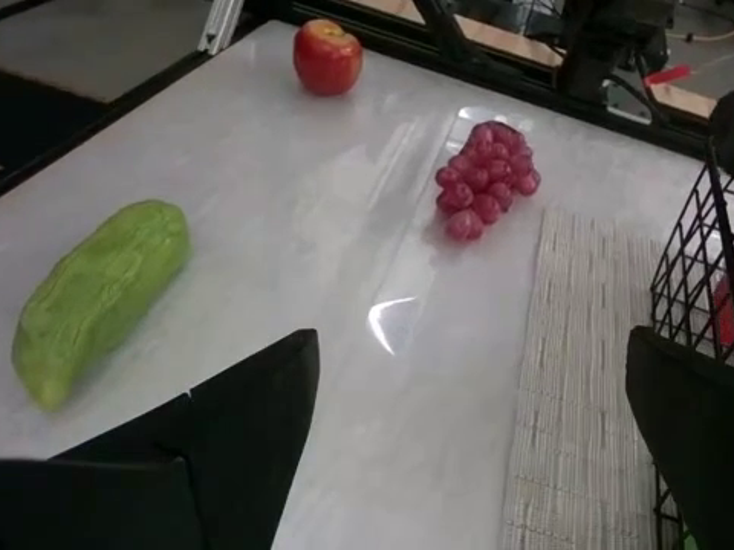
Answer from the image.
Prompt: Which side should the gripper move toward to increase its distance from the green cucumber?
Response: right

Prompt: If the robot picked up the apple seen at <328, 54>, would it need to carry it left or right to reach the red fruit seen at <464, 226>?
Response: right

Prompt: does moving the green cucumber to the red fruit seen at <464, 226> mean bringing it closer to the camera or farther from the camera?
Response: farther

